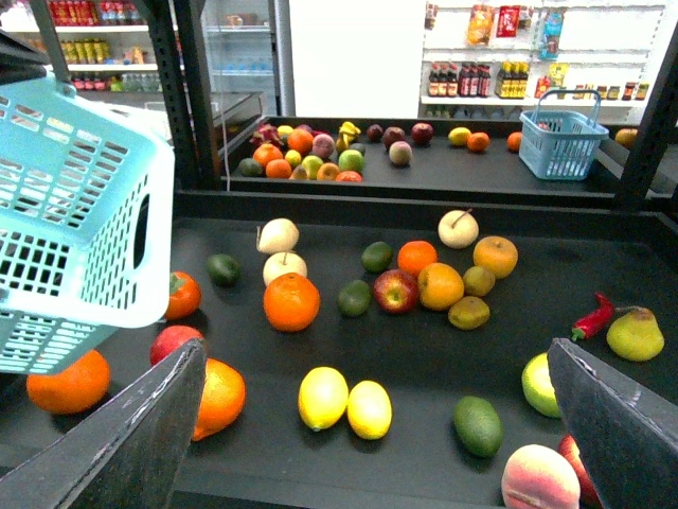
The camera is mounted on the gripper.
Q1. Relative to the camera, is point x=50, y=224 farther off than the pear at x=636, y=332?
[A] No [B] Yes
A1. A

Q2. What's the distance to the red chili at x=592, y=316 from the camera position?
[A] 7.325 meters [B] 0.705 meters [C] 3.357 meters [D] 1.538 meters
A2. B

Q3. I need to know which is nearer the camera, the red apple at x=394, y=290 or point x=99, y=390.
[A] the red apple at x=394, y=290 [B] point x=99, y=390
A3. B

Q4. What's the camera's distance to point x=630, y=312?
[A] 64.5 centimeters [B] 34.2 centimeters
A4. A

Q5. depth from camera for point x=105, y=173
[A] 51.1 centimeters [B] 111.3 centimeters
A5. A

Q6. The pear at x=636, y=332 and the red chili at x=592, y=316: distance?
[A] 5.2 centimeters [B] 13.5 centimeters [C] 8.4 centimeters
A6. C

